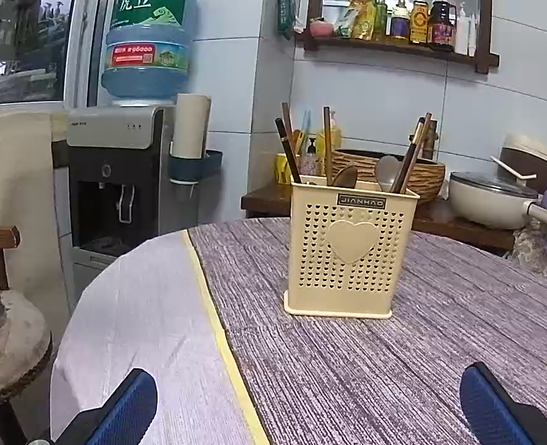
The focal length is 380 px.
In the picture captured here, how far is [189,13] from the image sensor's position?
0.952 meters

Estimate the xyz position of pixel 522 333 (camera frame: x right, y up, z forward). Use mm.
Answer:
(325, -139, 398)

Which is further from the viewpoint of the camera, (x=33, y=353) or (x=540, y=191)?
(x=540, y=191)

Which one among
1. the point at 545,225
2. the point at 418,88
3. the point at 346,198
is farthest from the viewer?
the point at 418,88

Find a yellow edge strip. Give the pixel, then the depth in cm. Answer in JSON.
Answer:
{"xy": [239, 389], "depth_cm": 29.8}

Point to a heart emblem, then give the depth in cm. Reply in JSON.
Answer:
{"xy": [348, 251], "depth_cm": 40.9}

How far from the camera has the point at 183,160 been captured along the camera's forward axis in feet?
3.098

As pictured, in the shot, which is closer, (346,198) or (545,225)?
(346,198)

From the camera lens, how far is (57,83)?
0.964 m

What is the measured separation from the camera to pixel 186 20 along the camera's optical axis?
3.100ft

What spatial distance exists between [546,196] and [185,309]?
40.60 inches

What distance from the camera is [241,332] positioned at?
0.386m

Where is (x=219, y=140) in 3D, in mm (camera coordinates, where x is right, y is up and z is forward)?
(-167, 254, 1135)

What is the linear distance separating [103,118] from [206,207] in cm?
44.7

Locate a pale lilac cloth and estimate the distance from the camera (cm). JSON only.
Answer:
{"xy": [175, 350], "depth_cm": 34.5}

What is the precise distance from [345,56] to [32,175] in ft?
3.784

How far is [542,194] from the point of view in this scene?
0.979 metres

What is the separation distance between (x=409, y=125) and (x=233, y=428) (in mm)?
1317

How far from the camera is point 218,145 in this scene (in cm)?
114.0

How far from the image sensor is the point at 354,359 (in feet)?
1.141
